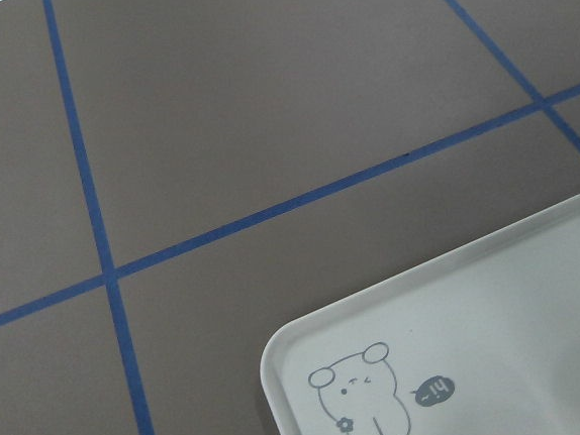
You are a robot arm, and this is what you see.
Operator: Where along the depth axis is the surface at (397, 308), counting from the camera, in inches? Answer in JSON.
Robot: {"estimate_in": 13.1}
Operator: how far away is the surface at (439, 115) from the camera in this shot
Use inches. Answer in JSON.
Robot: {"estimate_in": 15.9}
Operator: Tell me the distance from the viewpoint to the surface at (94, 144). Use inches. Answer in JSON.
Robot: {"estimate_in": 16.9}
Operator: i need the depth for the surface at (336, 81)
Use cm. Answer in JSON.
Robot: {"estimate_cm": 43.4}
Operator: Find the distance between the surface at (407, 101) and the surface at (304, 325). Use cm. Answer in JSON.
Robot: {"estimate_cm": 21.9}
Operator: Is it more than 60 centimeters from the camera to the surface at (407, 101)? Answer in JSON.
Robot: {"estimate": false}
